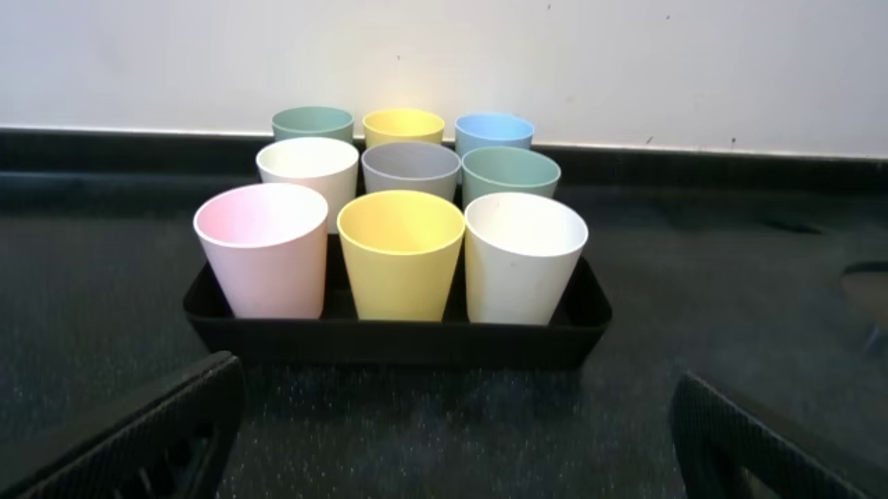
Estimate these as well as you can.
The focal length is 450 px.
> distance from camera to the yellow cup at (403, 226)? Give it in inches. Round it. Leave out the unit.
12
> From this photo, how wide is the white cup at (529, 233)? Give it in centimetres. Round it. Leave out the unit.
6
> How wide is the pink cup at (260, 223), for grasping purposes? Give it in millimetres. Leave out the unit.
67
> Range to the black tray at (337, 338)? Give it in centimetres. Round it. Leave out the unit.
27
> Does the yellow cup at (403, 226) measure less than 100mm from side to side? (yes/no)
yes
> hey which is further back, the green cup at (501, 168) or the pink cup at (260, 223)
green cup
